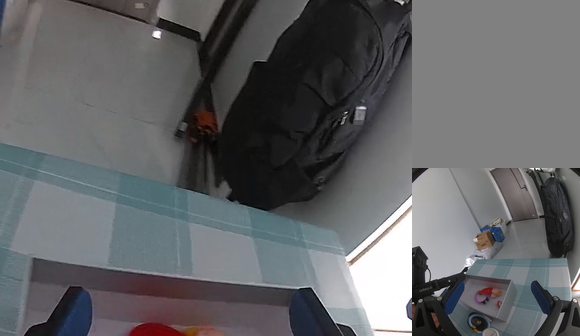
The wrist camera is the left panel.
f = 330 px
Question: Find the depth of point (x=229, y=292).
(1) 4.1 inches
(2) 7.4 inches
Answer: (2)

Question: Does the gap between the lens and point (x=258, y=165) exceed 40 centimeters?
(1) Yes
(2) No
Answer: (1)

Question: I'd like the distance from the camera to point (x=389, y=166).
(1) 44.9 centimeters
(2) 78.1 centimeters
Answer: (1)

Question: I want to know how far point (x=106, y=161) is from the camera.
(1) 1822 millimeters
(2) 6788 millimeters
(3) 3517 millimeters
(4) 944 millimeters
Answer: (4)

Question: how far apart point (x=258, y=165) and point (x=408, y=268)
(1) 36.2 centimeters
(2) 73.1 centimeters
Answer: (1)

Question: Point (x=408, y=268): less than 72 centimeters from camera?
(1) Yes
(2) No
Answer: (1)

